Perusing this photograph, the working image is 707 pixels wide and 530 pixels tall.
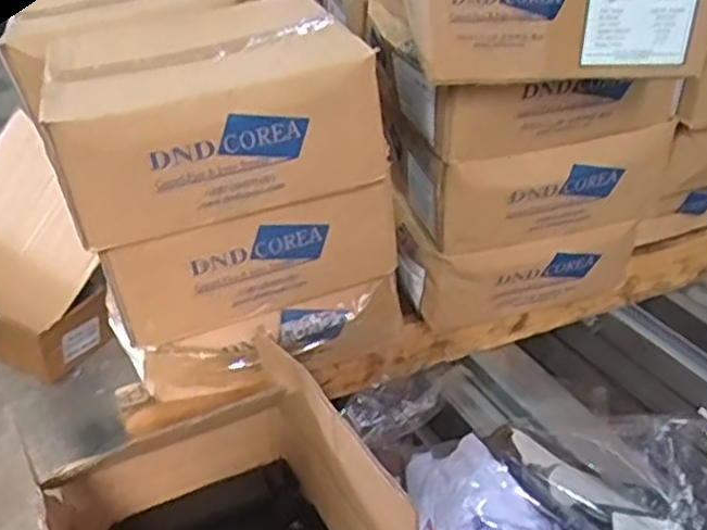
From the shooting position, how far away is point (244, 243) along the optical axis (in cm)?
78.8

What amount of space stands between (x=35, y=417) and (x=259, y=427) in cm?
35.0

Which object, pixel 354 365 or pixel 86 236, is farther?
pixel 354 365

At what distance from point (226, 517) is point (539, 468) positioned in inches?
14.19

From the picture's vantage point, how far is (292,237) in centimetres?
80.7

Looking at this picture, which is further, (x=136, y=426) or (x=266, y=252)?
(x=136, y=426)

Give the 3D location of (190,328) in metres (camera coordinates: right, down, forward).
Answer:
(-0.170, 0.066, 0.801)

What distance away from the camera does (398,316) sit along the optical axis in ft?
3.118

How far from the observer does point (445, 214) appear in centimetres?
88.4

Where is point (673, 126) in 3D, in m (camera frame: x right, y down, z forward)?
(0.387, -0.167, 0.911)

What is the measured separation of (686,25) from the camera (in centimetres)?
68.8

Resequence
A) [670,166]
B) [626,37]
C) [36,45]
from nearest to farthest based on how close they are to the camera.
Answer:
[626,37]
[36,45]
[670,166]

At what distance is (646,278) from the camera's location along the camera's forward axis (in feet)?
3.809

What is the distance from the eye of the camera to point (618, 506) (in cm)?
82.7

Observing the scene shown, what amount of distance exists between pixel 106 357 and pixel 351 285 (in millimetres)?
521

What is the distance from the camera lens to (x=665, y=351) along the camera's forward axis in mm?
1101

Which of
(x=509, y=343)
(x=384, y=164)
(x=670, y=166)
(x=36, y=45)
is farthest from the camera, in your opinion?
(x=509, y=343)

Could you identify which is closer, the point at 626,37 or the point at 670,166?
the point at 626,37

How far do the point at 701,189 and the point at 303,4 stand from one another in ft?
2.078

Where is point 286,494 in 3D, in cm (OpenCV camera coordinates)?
(-8.1, 27.6, 92.1)

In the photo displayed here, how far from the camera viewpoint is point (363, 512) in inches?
29.84

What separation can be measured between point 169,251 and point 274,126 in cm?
16.2

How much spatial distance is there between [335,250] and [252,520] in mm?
326
